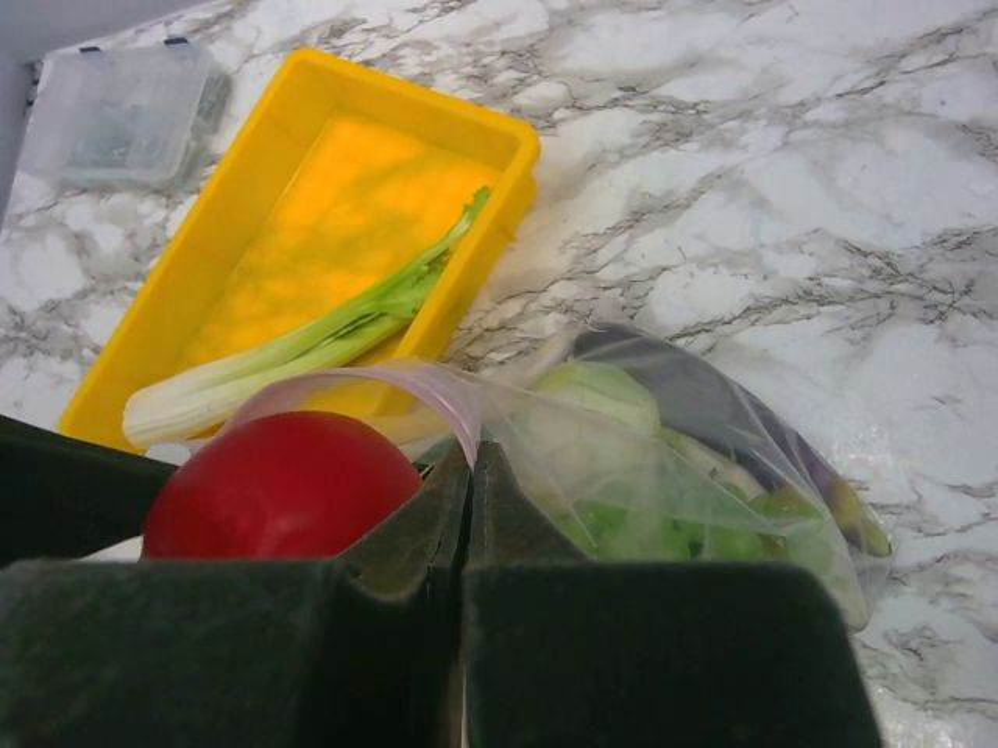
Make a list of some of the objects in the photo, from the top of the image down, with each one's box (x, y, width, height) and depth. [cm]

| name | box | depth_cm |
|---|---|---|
| clear plastic box | [20, 42, 209, 147] | 60.3 |
| yellow plastic tray | [59, 50, 481, 402] | 52.5 |
| green vegetable | [123, 189, 365, 258] | 46.6 |
| green vegetable | [532, 362, 128, 74] | 31.3 |

